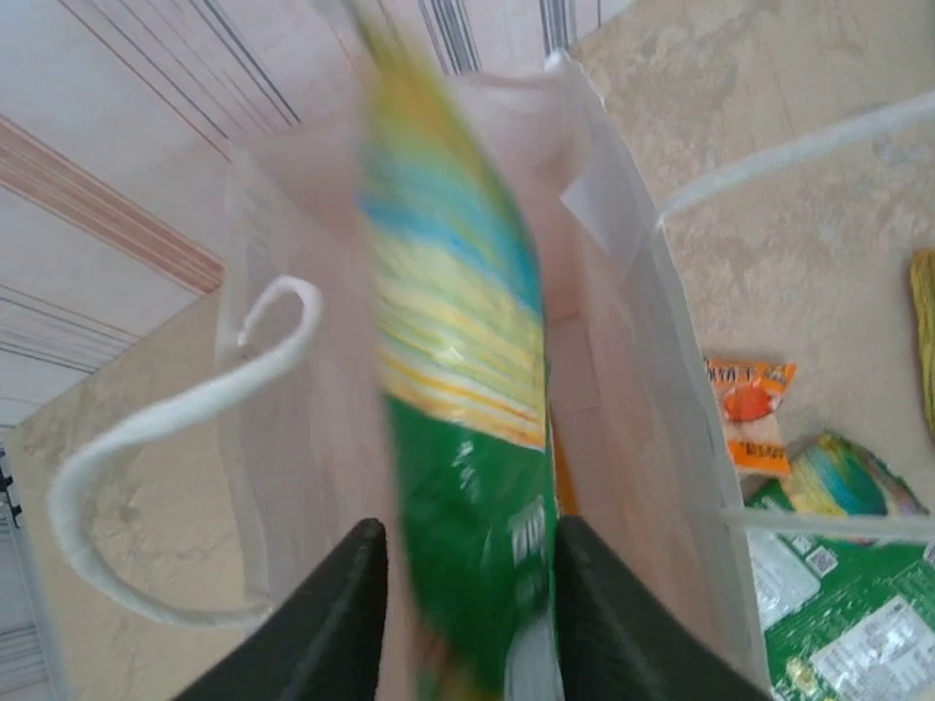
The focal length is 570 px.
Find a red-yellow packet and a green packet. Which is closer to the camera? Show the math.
Red-yellow packet: at (748, 387), depth ~ 35.8 cm
Green packet: at (845, 606), depth ~ 31.1 cm
Depths: 31.1 < 35.8
Closer to the camera: green packet
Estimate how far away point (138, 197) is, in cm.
38.0
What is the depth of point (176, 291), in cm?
47.2
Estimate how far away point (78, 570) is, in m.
0.45
